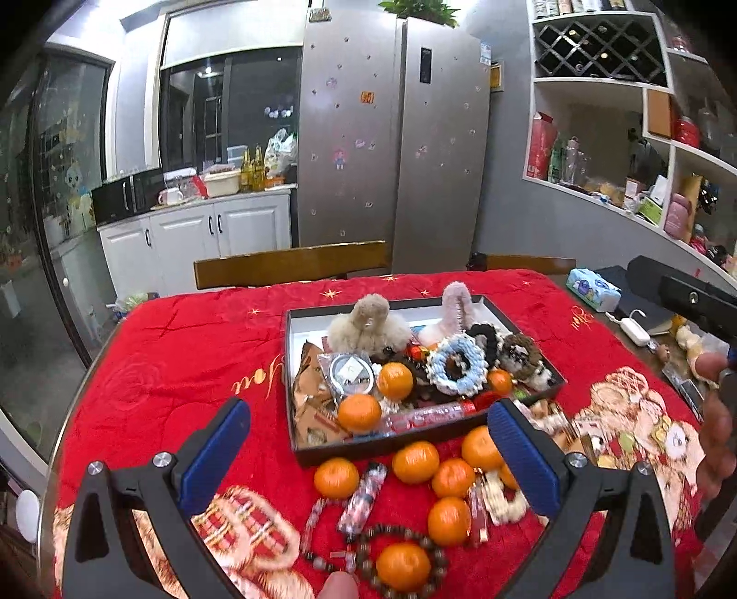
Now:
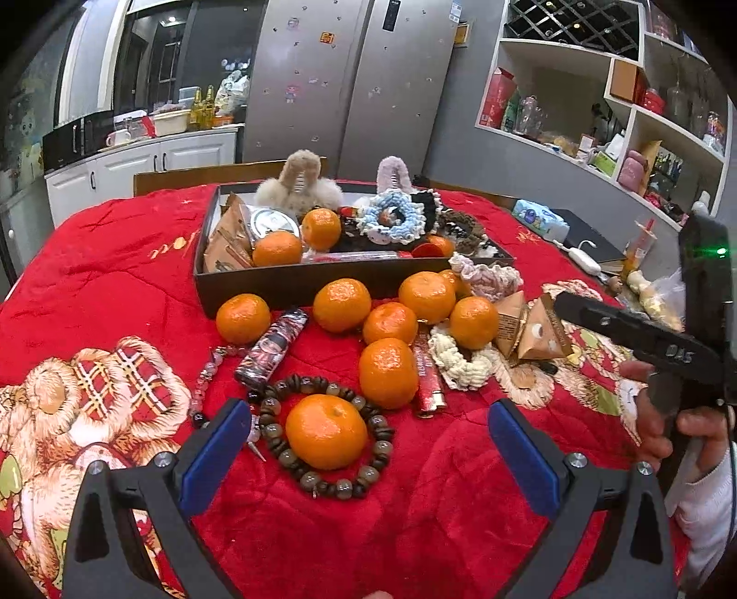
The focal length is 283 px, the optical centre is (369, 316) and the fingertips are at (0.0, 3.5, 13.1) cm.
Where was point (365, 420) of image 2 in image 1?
[430, 557]
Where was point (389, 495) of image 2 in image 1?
out of view
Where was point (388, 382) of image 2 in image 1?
[447, 532]
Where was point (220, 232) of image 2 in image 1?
[309, 402]
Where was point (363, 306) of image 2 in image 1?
[432, 468]
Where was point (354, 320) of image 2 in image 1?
[425, 477]
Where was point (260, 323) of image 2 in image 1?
[352, 486]
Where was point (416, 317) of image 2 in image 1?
[474, 470]
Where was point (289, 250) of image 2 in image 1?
[371, 417]
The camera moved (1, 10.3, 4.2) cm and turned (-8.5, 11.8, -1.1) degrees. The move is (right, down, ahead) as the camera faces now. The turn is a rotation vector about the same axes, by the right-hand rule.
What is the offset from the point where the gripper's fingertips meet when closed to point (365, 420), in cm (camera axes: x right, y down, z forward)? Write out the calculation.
In image 1: (430, 557)
Lens distortion: too large to triangulate
Depth ≈ 15.2 cm
Right of the camera ≈ -0.2 cm
Down from the camera ≈ 5.9 cm
Offset = (right, down, depth) - fingertips = (-0.2, 5.9, 15.2) - (0.0, 3.5, 13.1) = (-0.2, 2.4, 2.1) cm
Would closing now pinch that exact spot? no
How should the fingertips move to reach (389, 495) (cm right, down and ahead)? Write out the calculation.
In image 1: out of view, so can't triangulate
Depth ≈ 12.1 cm
Right of the camera ≈ 1.0 cm
Down from the camera ≈ 9.0 cm
Offset = (right, down, depth) - fingertips = (1.0, 9.0, 12.1) - (0.0, 3.5, 13.1) = (1.0, 5.5, -1.0) cm
Would closing now pinch that exact spot? no
